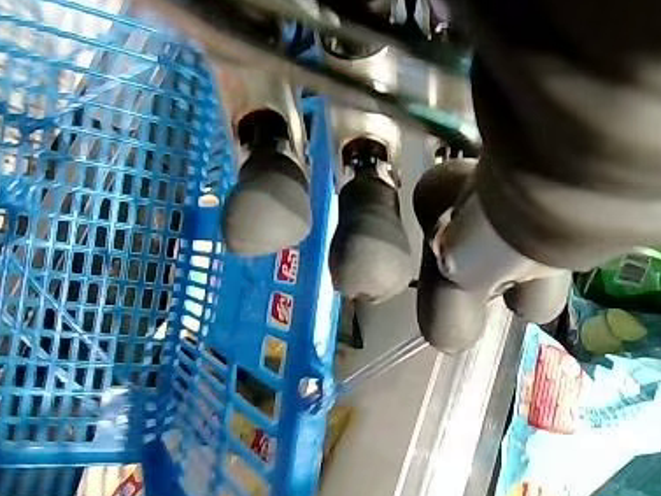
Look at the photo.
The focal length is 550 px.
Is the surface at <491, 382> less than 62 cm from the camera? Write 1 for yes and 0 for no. 1
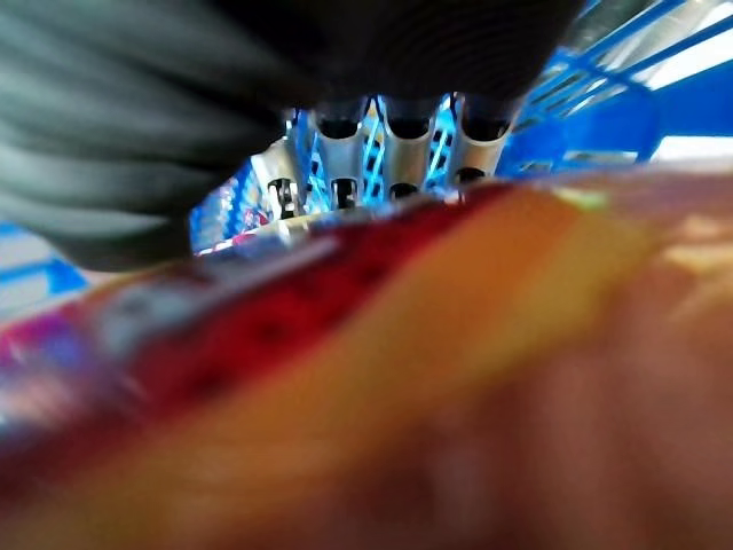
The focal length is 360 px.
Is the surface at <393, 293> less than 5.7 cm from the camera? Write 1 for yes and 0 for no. 0
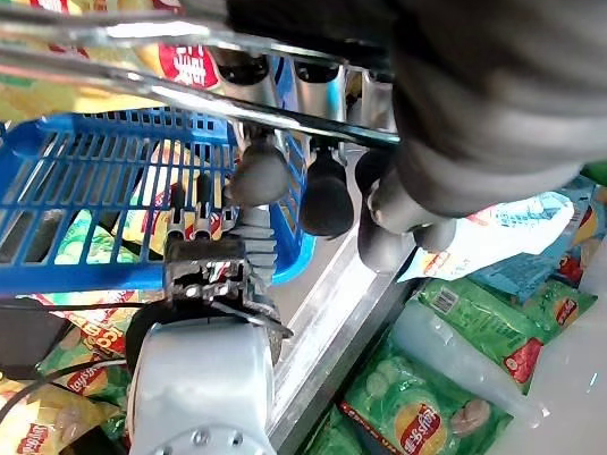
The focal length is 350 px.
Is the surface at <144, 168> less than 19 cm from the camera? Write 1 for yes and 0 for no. 0
